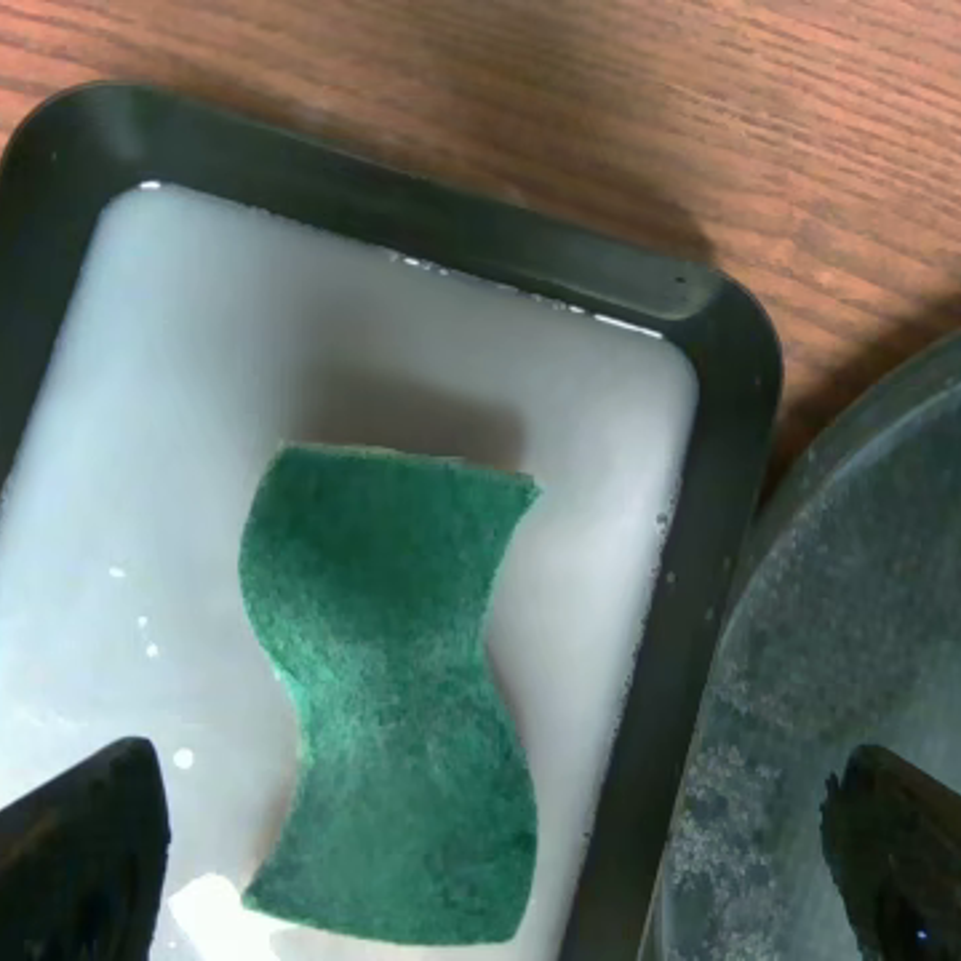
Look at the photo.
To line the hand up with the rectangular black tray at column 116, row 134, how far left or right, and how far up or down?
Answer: left by 9.3 cm, then up by 5.6 cm
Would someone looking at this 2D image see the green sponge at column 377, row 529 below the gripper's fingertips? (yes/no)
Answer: no
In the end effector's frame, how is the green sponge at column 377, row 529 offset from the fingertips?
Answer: left by 2.8 cm, then down by 2.8 cm, then forward by 10.7 cm
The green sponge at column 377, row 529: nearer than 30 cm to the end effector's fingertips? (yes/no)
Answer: yes
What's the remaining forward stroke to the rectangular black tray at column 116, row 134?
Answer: ~15.3 cm
